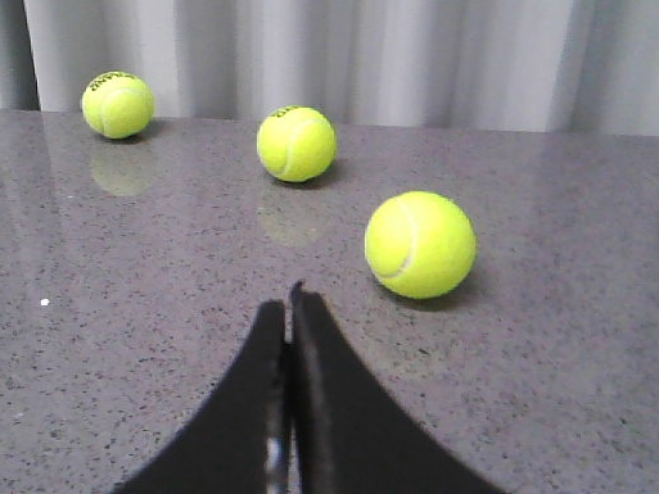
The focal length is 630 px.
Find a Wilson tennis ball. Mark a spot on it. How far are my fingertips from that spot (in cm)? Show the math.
Where the fingertips would meet: at (297, 344), depth: about 11.7 cm
Wilson tennis ball: at (118, 102), depth: about 60.5 cm
Ahead = object depth - fingertip depth = 60.5 - 11.7 = 48.8 cm
Right of the fingertips: about -15.8 cm
Down from the fingertips: about -9.8 cm
Distance = sqrt(ahead^2 + right^2 + down^2) = sqrt(48.8^2 + (-15.8)^2 + (-9.8)^2) = 52.2 cm
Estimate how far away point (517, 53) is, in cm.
66.4
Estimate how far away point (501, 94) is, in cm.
68.7
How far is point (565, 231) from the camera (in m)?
0.481
